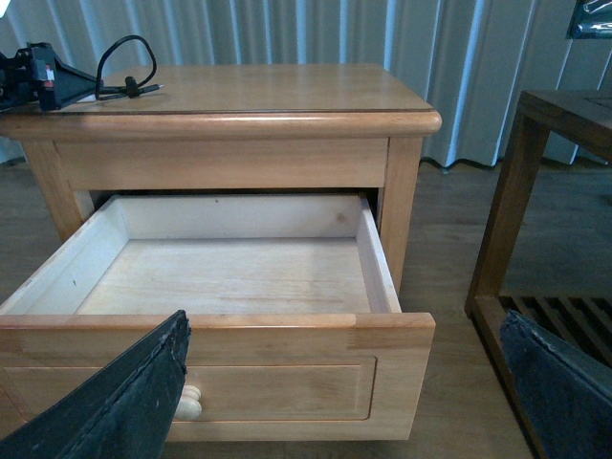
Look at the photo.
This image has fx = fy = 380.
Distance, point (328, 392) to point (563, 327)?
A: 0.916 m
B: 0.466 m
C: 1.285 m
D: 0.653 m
D
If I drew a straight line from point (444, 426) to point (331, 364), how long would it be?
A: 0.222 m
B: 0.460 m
B
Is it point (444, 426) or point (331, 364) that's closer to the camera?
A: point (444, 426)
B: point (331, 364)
B
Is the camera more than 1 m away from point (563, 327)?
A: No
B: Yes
A
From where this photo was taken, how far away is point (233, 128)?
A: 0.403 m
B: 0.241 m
A
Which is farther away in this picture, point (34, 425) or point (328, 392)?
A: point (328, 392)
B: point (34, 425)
A
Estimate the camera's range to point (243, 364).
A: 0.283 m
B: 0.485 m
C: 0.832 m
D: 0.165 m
A
